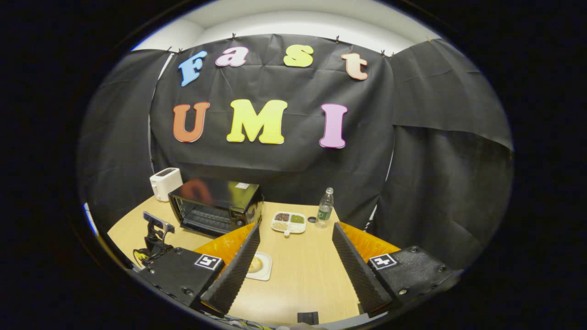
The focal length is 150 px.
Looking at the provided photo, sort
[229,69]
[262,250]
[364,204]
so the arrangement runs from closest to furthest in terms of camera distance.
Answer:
[262,250] → [229,69] → [364,204]

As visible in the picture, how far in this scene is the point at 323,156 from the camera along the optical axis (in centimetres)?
88.2

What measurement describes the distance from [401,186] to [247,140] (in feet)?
3.31

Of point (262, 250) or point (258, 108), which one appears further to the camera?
point (258, 108)

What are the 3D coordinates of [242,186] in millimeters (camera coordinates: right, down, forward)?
(-232, 96, 631)

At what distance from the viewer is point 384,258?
62 mm

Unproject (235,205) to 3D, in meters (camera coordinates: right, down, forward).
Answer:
(-0.200, 0.145, 0.464)

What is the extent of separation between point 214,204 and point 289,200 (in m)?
0.57

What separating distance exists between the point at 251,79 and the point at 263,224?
0.97 meters

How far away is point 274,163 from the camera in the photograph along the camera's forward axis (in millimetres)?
883

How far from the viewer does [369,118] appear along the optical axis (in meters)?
0.83

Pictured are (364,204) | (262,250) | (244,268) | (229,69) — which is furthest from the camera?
(364,204)

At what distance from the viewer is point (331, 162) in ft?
2.93

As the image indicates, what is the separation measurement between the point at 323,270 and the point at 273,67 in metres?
1.25

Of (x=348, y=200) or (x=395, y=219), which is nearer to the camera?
(x=395, y=219)

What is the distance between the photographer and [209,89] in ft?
2.35

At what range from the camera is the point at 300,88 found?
794mm

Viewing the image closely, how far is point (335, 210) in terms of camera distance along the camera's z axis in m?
0.97

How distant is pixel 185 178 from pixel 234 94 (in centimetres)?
72.8

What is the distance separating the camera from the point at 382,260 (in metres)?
0.06

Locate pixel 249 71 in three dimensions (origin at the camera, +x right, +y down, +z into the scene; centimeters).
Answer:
(-29.0, -71.5, 72.7)

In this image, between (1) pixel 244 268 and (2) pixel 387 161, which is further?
(2) pixel 387 161

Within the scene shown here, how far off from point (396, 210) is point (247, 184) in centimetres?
90.9
